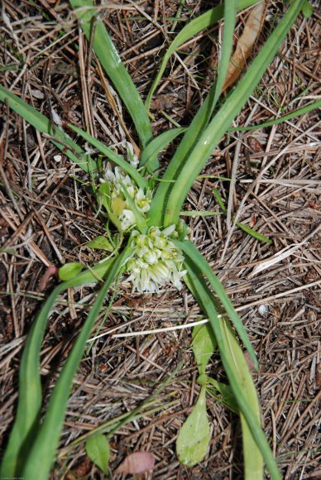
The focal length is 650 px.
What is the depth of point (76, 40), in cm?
26.4
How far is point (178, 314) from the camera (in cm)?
26.7
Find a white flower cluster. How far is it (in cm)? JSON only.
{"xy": [155, 261], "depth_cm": 25.1}
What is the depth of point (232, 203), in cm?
27.9
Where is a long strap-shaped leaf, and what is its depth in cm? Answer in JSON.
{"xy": [64, 388], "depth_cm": 21.8}
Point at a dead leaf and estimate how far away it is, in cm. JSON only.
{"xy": [136, 463], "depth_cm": 25.1}
